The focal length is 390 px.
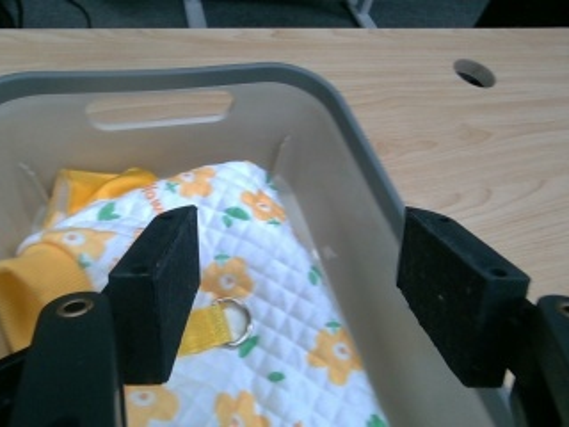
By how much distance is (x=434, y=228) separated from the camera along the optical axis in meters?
0.09

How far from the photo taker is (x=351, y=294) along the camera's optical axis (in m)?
0.23

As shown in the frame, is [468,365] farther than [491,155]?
No

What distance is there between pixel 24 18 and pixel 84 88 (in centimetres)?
148.2

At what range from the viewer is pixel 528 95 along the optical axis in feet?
1.44

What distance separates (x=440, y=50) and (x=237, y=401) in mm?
440

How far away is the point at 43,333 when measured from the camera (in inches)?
2.29

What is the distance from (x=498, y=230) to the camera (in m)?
0.32

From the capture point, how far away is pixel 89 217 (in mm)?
197

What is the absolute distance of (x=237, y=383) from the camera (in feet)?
0.58

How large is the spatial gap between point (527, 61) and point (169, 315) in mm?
553

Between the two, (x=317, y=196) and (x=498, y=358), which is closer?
(x=498, y=358)

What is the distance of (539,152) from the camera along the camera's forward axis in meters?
0.39

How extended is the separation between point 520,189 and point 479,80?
161 millimetres

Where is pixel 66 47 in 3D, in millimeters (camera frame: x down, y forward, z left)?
(-146, 327, 192)

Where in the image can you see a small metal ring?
(235, 321)

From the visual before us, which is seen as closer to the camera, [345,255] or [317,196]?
[345,255]

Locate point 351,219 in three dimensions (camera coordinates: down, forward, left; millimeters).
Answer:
(4, 223, -38)
